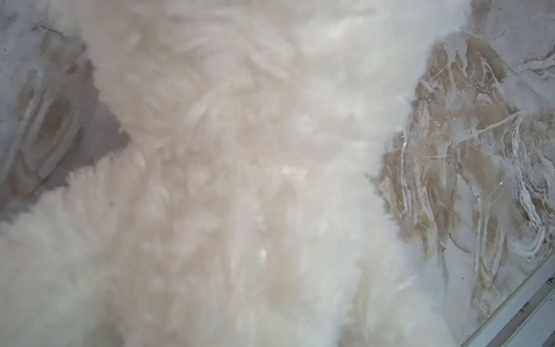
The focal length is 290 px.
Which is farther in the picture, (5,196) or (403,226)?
(403,226)

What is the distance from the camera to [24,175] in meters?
0.13

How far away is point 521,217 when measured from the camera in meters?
0.26

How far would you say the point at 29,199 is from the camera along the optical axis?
0.13m

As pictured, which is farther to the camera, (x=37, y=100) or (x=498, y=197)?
(x=498, y=197)

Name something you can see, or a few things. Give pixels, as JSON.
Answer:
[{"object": "teddy bear", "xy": [233, 163]}]

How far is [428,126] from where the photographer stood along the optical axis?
23.5 cm

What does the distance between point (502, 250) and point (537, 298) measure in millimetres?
46

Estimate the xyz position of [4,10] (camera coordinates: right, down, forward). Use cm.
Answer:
(-14.3, -8.0, 13.4)

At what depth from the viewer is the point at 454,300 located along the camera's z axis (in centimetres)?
22.4

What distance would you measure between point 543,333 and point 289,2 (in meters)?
0.31

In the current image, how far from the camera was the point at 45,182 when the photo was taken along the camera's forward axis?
0.437 feet

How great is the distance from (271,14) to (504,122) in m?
0.29

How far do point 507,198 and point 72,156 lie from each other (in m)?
0.31

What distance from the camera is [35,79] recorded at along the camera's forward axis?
0.14 m

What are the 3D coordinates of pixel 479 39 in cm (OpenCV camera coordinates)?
(16.6, -10.5, 27.0)

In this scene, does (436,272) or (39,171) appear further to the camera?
(436,272)

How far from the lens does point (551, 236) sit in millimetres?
271
